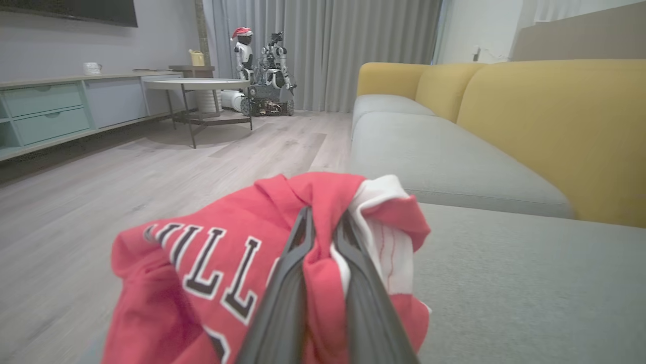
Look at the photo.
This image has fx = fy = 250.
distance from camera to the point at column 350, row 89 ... 3.59 m
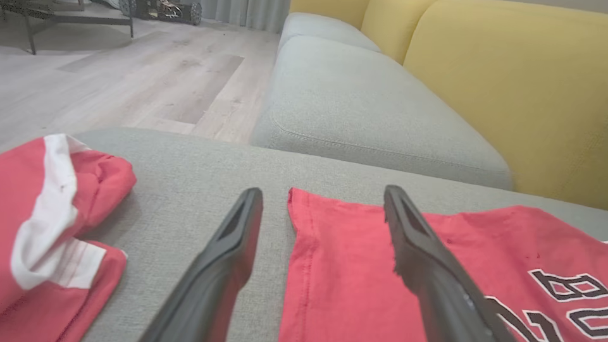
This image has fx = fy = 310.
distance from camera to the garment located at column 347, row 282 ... 0.24 m
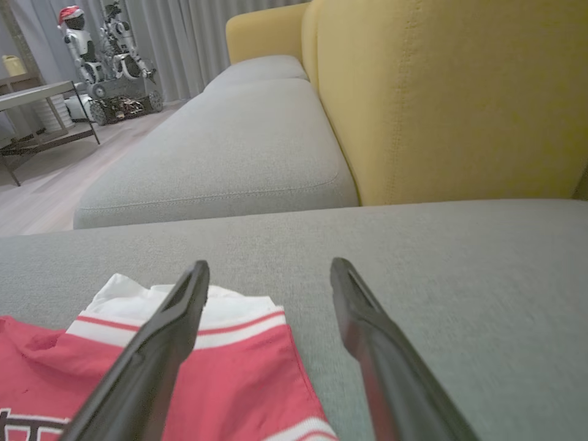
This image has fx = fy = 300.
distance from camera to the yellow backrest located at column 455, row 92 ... 0.40 m
